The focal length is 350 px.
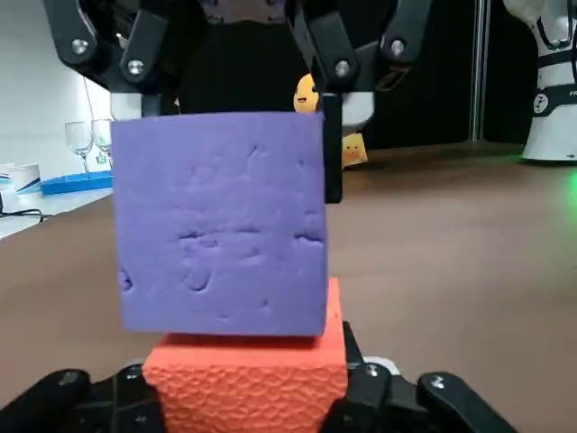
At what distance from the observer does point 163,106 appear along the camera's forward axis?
0.138 metres

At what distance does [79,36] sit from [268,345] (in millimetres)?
124

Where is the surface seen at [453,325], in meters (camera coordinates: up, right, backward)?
(-0.062, 0.098, -0.209)

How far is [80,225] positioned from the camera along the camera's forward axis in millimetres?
543

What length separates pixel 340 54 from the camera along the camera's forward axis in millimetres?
133

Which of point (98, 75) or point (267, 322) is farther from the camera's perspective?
point (98, 75)

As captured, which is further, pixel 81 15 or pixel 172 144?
pixel 81 15

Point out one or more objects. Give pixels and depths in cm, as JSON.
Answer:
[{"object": "purple foam square block", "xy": [221, 225], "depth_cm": 9.0}, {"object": "orange foam square block", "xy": [243, 380], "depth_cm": 9.7}]

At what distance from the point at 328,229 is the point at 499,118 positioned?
3.577 feet

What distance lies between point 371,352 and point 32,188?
1.030 metres

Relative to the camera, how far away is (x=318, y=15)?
132 mm

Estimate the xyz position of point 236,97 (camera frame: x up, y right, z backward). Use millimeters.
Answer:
(446, -193, -1261)

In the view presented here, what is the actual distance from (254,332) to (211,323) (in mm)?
12

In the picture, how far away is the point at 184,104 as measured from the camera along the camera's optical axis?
50.03 inches

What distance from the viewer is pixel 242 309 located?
0.312 ft

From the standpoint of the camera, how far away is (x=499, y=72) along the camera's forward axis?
117.0 centimetres

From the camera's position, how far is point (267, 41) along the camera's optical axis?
120.6 cm

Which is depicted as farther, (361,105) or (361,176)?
(361,176)
